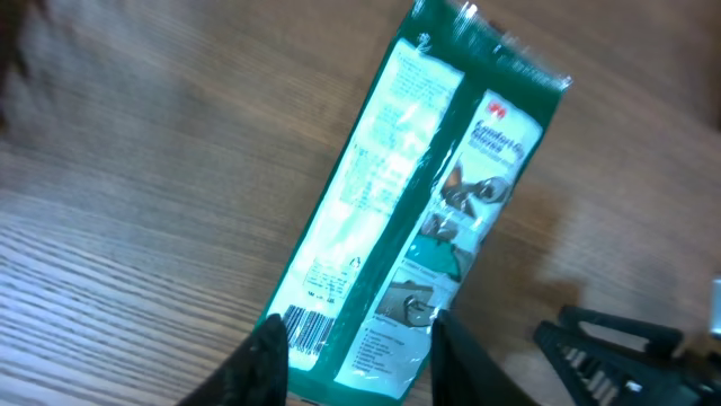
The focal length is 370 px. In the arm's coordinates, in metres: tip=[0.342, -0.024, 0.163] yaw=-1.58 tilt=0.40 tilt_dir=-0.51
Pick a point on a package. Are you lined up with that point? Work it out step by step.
Package: pixel (459, 106)
Spot straight below the gripper: (313, 228)
Offset right in the image ≈ 0.103 m
Offset up in the image ≈ 0.086 m
Image right, in the arm's axes = (cos(yaw), sin(yaw)) = (cos(-1.58), sin(-1.58)) = (-0.009, -1.000)
Image up, in the arm's axes = (-sin(yaw), cos(yaw)) = (1.000, -0.009)
Move = offset right * image right + offset up * image up = 0.103 * (-0.009, -1.000) + 0.086 * (1.000, -0.009) = (0.085, -0.104) m
New position = tip + move = (0.342, -0.024) + (0.085, -0.104) = (0.427, -0.128) m
Distance to move = sqrt(0.085^2 + (-0.104)^2) = 0.134 m
Lined up (within 0.02 m)? 0.134 >= 0.02, so no
